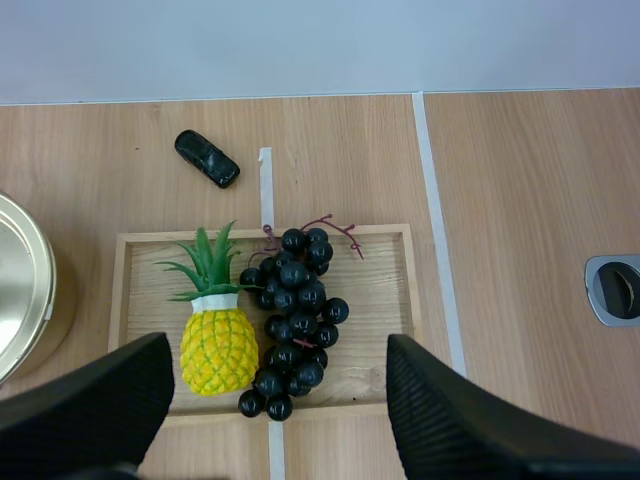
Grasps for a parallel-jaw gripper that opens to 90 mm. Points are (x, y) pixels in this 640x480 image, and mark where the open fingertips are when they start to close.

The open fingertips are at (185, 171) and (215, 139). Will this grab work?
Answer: Yes

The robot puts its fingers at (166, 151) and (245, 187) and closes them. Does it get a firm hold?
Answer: Yes

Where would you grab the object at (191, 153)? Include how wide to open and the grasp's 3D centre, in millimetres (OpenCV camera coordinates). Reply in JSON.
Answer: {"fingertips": [[191, 180], [225, 144]], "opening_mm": 49, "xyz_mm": [-112, -81, 380]}

